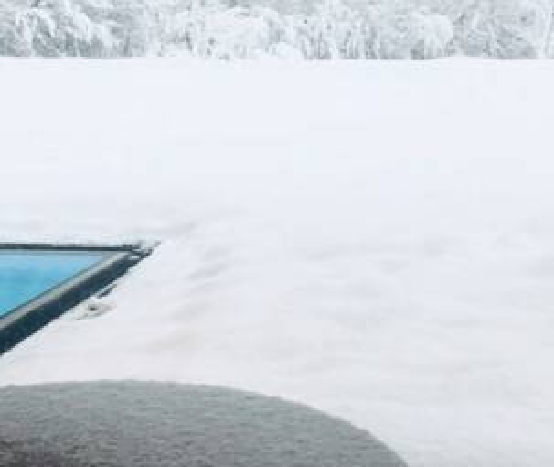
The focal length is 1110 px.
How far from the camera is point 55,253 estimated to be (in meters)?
4.28

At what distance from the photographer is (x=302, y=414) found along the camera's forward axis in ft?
3.83

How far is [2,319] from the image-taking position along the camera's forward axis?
332 centimetres

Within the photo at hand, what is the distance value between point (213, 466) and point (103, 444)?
0.41 feet

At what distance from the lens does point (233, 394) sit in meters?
1.24

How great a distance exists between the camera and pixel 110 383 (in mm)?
1285

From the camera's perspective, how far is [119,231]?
469 cm

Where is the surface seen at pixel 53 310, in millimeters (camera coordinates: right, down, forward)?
(-695, 239, 3446)

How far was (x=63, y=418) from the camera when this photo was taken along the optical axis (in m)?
1.14

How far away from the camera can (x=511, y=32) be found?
18651mm

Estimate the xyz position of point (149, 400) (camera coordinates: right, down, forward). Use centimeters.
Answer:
(-14, 18, 121)

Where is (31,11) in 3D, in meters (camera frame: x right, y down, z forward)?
(-3.31, -2.99, 14.82)

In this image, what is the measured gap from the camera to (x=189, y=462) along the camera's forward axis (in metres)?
1.02
